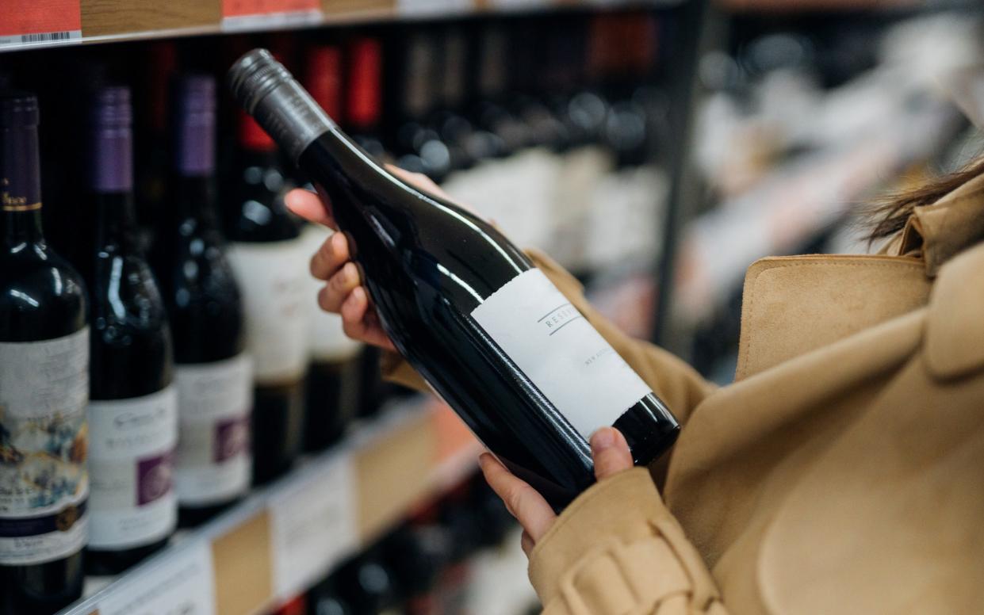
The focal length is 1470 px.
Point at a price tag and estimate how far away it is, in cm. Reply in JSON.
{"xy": [313, 525], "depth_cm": 100.0}
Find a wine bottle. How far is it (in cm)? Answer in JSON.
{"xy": [125, 362], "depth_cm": 87.2}
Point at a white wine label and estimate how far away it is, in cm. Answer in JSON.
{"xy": [560, 351], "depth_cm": 80.6}
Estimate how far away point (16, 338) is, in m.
0.782
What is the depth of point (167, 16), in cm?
77.5
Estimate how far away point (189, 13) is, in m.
0.789
